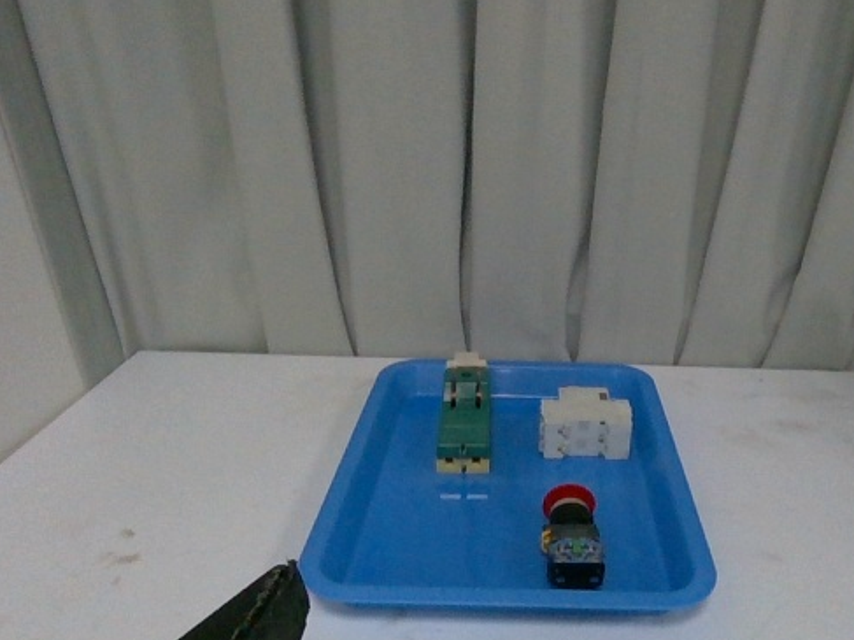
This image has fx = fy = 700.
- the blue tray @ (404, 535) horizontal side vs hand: Left.
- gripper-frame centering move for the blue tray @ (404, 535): 3.5 inches to the left / 10.2 inches down.
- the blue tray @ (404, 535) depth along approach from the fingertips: 12.9 inches.
